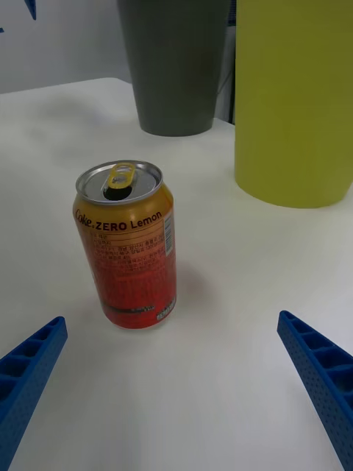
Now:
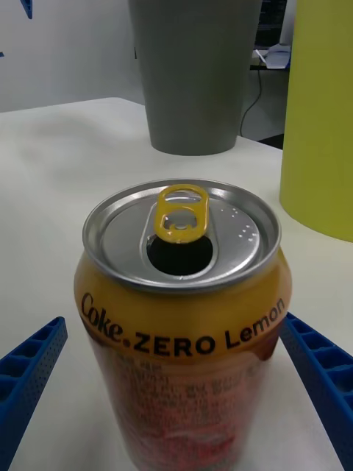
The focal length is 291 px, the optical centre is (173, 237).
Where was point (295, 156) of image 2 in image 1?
[240, 140]
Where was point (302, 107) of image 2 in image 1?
[242, 104]
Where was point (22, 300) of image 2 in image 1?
[38, 242]
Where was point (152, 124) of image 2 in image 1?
[139, 108]
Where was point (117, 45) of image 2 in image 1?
[113, 21]
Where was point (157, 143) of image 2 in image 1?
[145, 125]
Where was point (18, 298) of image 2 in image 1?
[35, 241]
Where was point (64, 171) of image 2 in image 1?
[65, 150]
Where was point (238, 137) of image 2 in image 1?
[215, 120]
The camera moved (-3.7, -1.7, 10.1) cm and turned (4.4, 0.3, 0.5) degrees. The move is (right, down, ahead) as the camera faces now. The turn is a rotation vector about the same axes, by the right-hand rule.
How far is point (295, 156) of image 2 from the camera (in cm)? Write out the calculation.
In image 1: (240, 140)
Lens distortion: small
With the camera's turn undone = (240, 140) rotated by (-4.4, -0.3, -0.5) degrees = (236, 164)
Shift in x = 236 - 295 = -59 px
Pixels from centre = 236 - 173 = 63 px
Depth = (focal length × move right - pixels from centre × move ahead) / shift = (291 × (-3.7) - 63 × 10.1) / (-59) = (-1076.7 - 636.3) / (-59) = -1713 / (-59) = 29.0 cm
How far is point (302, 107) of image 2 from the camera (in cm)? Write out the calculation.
In image 1: (242, 104)
Lens distortion: small
With the camera's turn undone = (242, 104) rotated by (-4.4, -0.3, -0.5) degrees = (237, 130)
Shift in x = 237 - 302 = -65 px
Pixels from centre = 237 - 173 = 64 px
Depth = (focal length × move right - pixels from centre × move ahead) / shift = (291 × (-3.7) - 64 × 10.1) / (-65) = (-1076.7 - 646.4) / (-65) = -1723.1 / (-65) = 26.5 cm
